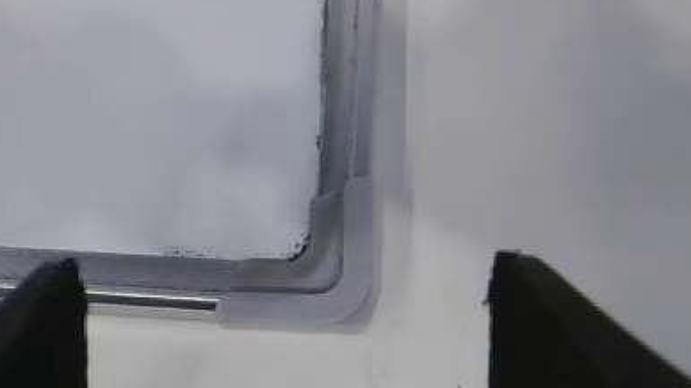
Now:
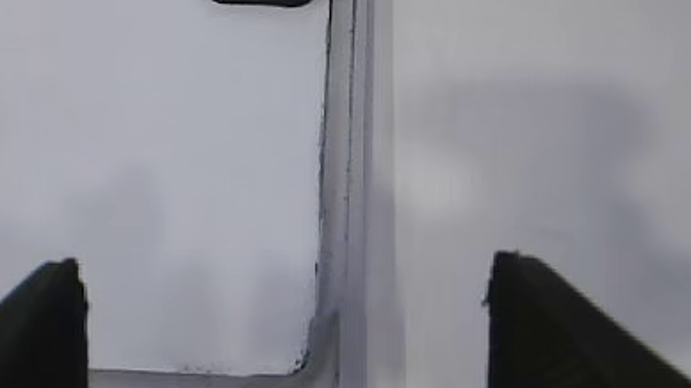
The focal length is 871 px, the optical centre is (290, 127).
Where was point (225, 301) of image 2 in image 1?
[219, 176]
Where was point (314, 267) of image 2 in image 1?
[315, 141]
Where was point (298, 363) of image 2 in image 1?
[298, 247]
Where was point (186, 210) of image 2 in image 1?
[173, 72]
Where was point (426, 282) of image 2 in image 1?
[439, 152]
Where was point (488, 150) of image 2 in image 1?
out of view
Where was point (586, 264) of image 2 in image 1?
[617, 131]
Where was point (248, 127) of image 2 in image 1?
out of view
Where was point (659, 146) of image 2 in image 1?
out of view
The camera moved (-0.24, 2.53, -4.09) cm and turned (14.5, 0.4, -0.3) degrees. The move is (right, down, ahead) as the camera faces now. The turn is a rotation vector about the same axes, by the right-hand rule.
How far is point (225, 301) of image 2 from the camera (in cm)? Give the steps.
Match in image 1: (219, 176)
Lens distortion: small
With the camera's turn undone = (219, 176) rotated by (-14.5, -0.4, 0.3) degrees = (208, 405)
Shift in y = 405 − 301 = 104 px
Pixels from centre = 405 − 127 = 278 px
Depth = (focal length × move down − pixels from centre × move ahead) / shift = (871 × 2.53 − 278 × (-4.09)) / 104 = (2203.63 − (-1137.02)) / 104 = 3340.65 / 104 = 32.1 cm
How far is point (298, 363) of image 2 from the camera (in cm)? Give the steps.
Match in image 1: (298, 247)
Lens distortion: small
With the camera's turn undone = (298, 247) rotated by (-14.5, -0.4, 0.3) degrees = (291, 485)
Shift in y = 485 − 363 = 122 px
Pixels from centre = 485 − 127 = 358 px
Depth = (focal length × move down − pixels from centre × move ahead) / shift = (871 × 2.53 − 358 × (-4.09)) / 122 = (2203.63 − (-1464.22)) / 122 = 3667.85 / 122 = 30.1 cm
